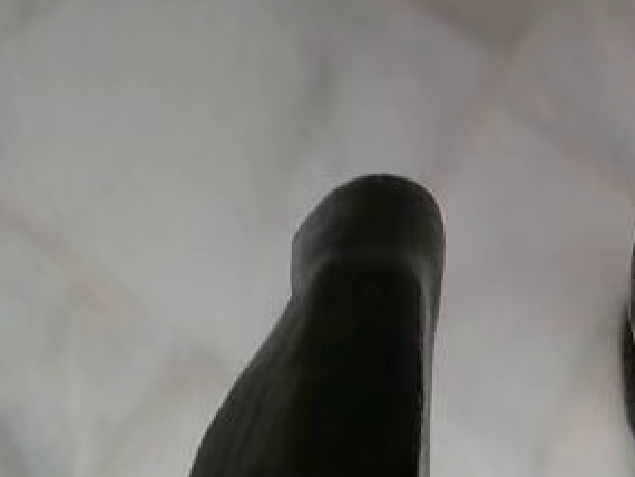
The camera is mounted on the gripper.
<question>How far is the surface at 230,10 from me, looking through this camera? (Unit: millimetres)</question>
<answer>Its depth is about 651 mm.</answer>
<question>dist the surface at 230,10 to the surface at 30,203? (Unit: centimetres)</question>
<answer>About 20.0 cm apart.</answer>
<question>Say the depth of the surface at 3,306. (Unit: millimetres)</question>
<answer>I'd estimate 695 mm.</answer>
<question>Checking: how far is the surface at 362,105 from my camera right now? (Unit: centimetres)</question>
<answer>Depth: 63.7 cm.</answer>
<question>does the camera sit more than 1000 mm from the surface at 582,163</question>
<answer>No.</answer>
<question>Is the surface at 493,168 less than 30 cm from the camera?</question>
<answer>No.</answer>
